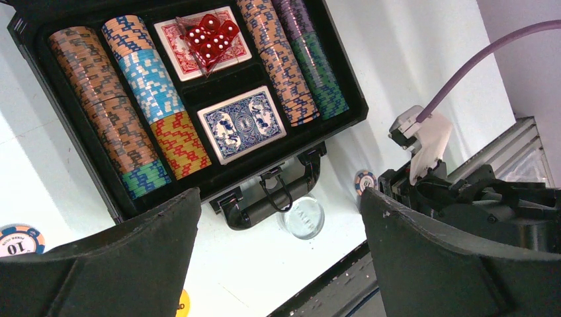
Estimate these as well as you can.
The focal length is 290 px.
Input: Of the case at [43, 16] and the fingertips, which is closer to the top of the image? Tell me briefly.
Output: The case at [43, 16] is nearer the top of the image than the fingertips.
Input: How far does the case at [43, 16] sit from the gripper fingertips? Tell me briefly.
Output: The case at [43, 16] is located 258 mm from the end effector's fingertips.
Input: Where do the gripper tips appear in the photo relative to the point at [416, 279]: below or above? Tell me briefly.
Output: In the photo, the gripper tips are above the point at [416, 279].
